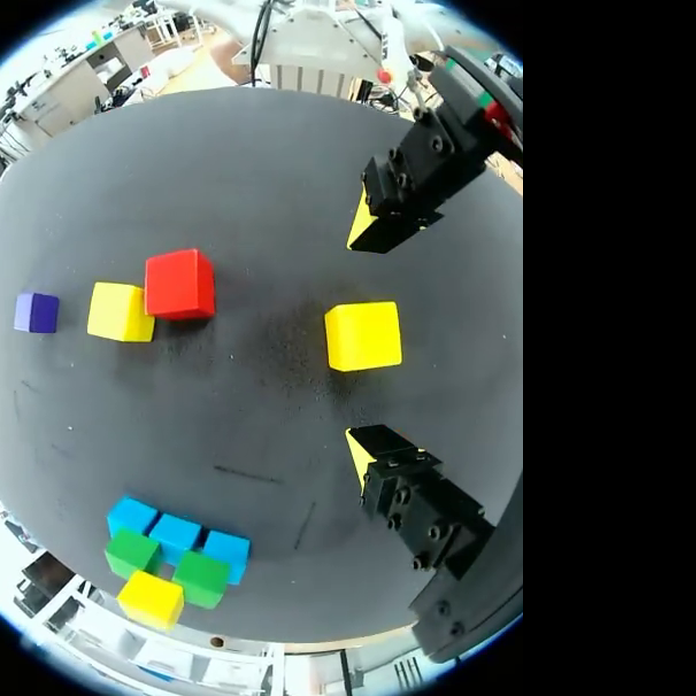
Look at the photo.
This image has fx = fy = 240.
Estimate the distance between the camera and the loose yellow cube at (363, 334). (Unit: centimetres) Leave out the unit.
10.0
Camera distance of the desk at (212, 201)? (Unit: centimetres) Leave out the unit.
13.6
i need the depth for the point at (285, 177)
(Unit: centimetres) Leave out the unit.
13.2
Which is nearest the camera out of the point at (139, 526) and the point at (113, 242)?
point at (139, 526)
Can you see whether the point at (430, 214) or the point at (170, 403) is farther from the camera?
point at (170, 403)
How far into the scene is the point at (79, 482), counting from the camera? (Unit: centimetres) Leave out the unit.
14.9
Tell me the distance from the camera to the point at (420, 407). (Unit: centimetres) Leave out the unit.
12.8
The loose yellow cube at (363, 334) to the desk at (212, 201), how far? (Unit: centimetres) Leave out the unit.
12.4
